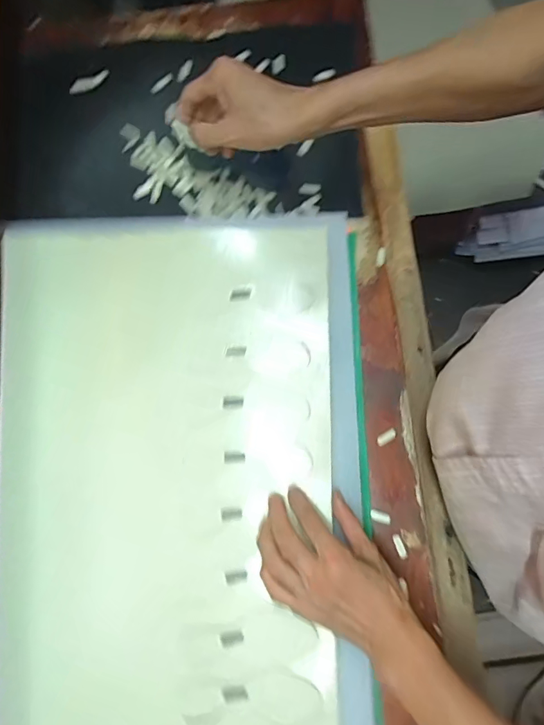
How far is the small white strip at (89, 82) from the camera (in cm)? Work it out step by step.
Opposite edges: (69, 89), (108, 76)
Real size ≈ 5.7 cm
Apparent size = sqrt((108 - 69)^2 + (89 - 76)^2) = 41 px
Focal length ≈ 450 px
Depth = focal length * real size / apparent size = 450 * 5.7 / 41 = 62.6 cm
